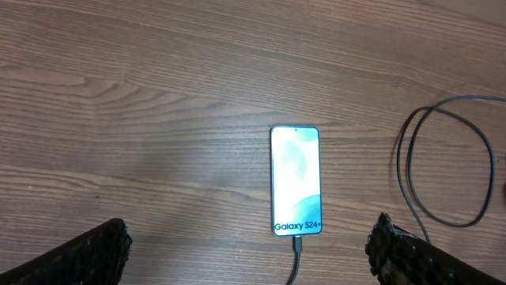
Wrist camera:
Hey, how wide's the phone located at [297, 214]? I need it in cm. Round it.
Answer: Around 7 cm, I'd say.
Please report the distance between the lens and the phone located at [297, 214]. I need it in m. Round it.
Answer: About 0.37 m.
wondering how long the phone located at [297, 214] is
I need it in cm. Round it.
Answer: Approximately 16 cm.
